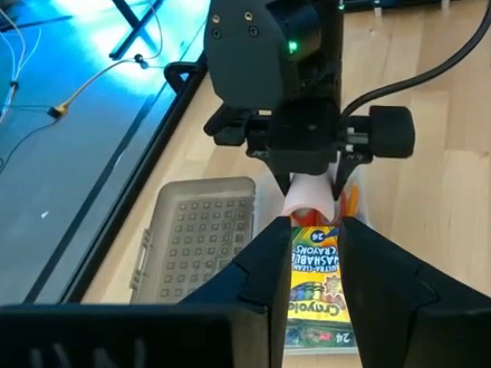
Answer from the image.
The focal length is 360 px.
The forward distance from the fingertips along the approach axis to the crayons near <318, 288> is 0.184 m.
Taken left-right from the claw, the crayons near <318, 288> are located 0.025 m right.
